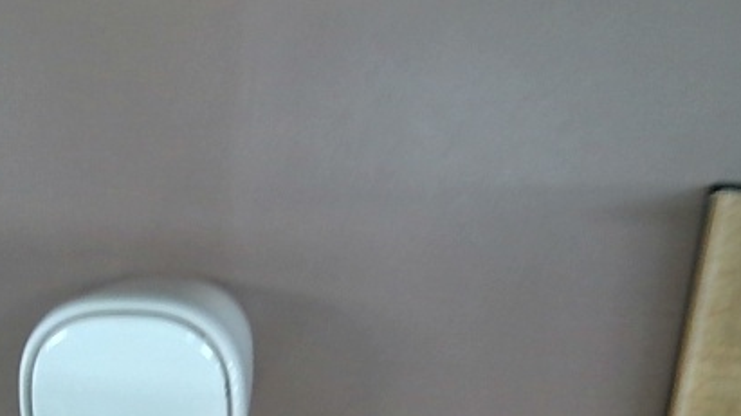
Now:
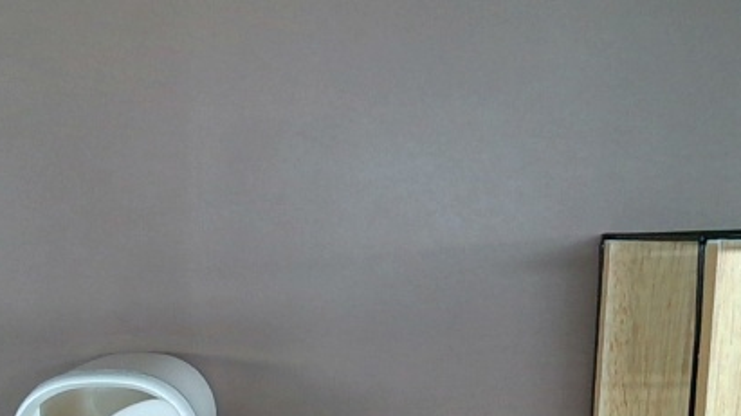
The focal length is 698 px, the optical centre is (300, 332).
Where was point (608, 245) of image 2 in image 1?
[721, 196]
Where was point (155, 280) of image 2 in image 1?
[195, 195]
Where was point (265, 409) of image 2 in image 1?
[308, 352]
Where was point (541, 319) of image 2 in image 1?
[629, 275]
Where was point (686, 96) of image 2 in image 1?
out of view
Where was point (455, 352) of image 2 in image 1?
[527, 304]
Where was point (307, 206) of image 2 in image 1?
[376, 123]
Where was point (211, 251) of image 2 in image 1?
[262, 167]
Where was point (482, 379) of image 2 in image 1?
[554, 337]
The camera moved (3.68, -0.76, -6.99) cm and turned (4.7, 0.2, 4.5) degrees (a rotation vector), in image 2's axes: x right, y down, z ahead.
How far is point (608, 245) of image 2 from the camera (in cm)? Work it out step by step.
Same point in image 1: (721, 196)
Lens distortion: small
With the camera's turn undone = (721, 196) rotated by (-4.7, -0.2, -4.5) degrees = (702, 223)
Parallax in x = 702 − 608 = 94 px
Pixels from centre = 702 − 300 = 402 px
Depth = (focal length × move right − pixels from centre × move ahead) / parallax = (698 × 3.68 − 402 × (-6.99)) / 94 = (2568.64 − (-2809.98)) / 94 = 5378.62 / 94 = 57.2 cm
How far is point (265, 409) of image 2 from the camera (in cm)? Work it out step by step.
Same point in image 1: (308, 352)
Lens distortion: small
With the camera's turn undone = (308, 352) rotated by (-4.7, -0.2, -4.5) degrees = (309, 409)
Parallax in x = 309 − 265 = 44 px
Pixels from centre = 309 − 300 = 9 px
Depth = (focal length × move right − pixels from centre × move ahead) / parallax = (698 × 3.68 − 9 × (-6.99)) / 44 = (2568.64 − (-62.91)) / 44 = 2631.55 / 44 = 59.8 cm
